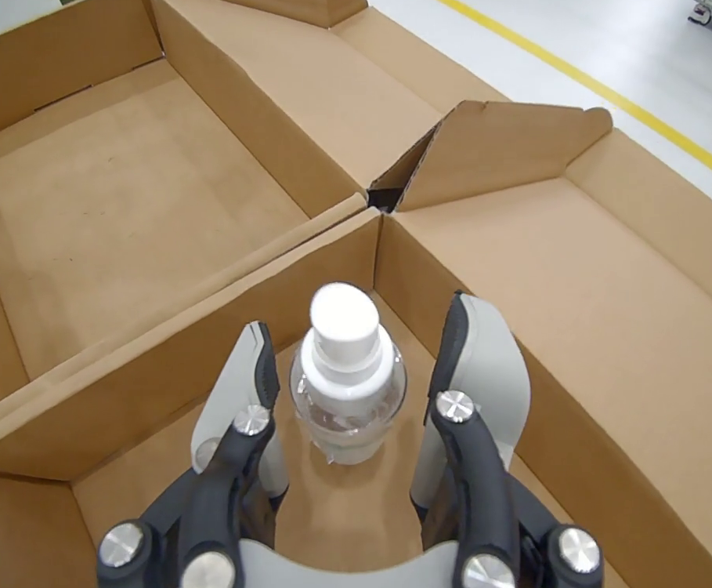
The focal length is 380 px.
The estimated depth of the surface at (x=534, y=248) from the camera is 8.4 in.
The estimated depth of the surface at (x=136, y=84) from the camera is 14.1 in.
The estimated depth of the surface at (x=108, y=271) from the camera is 10.1 in.
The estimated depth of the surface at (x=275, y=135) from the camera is 10.2 in.
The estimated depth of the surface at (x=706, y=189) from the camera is 47.8 in.
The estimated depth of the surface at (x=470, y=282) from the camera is 6.9 in.
